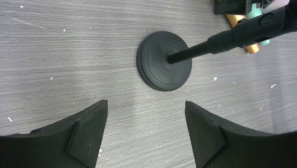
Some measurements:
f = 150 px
the stand at (164, 64) forward offset from fingertips along the gripper's axis: 11 cm
gripper lateral delta to the stand at (164, 64): 3 cm to the right
